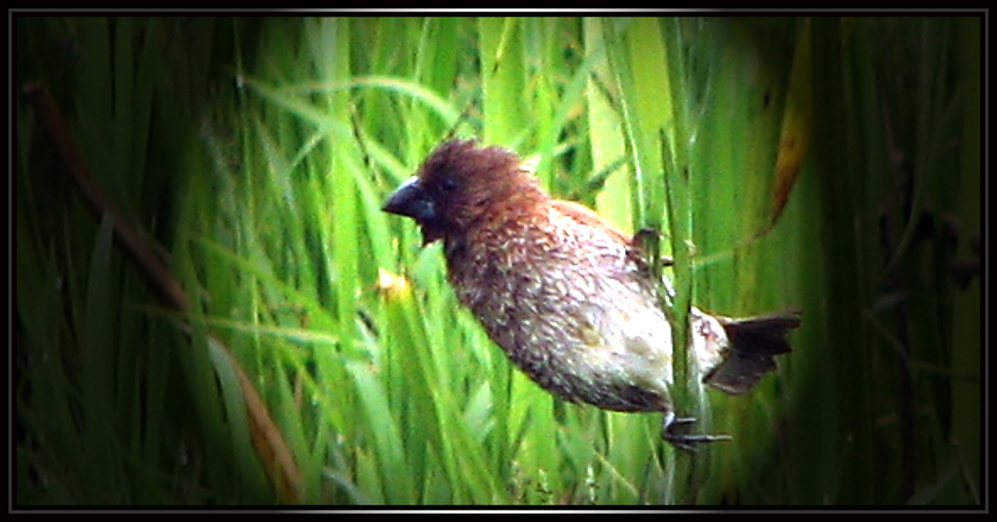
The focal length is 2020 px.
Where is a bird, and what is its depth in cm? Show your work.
Position in the image: (572, 291)
Edges: (409, 179), (744, 392)
Apparent size = sqrt((744 - 409)**2 + (392 - 179)**2) = 397 px
Physical size ~ 9.3 cm
Distance = focal length * physical size / apparent size = 2020 * 9.3 / 397 = 47.3 cm
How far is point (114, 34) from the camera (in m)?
0.481
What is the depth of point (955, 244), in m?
0.487
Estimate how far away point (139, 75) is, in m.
0.481
